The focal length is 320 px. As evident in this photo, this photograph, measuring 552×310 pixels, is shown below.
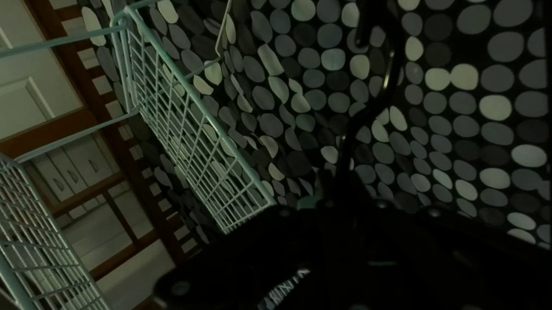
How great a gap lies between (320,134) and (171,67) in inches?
8.79

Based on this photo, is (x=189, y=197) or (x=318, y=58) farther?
(x=189, y=197)

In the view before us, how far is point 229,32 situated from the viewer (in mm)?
484

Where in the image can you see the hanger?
(382, 94)

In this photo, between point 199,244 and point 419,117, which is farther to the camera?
point 199,244

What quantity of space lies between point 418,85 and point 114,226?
2.25m

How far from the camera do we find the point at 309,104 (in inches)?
17.10

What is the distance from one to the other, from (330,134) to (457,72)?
197 millimetres

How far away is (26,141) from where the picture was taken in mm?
1032

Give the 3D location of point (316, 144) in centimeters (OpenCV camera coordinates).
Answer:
(5.6, -1.8, 46.5)

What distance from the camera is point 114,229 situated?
6.860 feet

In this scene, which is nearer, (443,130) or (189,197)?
(443,130)

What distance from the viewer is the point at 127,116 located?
19.65 inches

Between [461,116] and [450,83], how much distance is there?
3.1 centimetres

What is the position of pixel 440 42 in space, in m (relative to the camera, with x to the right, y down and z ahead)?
(0.132, -0.094, 0.260)

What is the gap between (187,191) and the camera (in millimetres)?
1179

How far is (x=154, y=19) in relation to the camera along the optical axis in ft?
2.06

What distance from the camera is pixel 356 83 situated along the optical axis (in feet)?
1.24
